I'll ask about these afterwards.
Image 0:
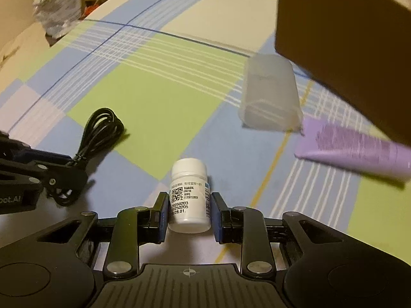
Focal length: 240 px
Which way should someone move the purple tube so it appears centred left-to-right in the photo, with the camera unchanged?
Left.
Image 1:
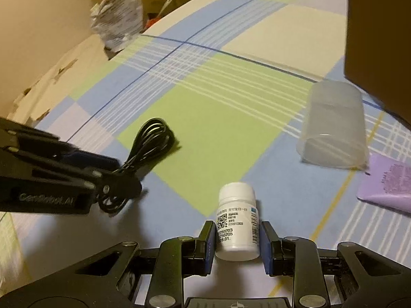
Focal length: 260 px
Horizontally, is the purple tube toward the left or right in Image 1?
Right.
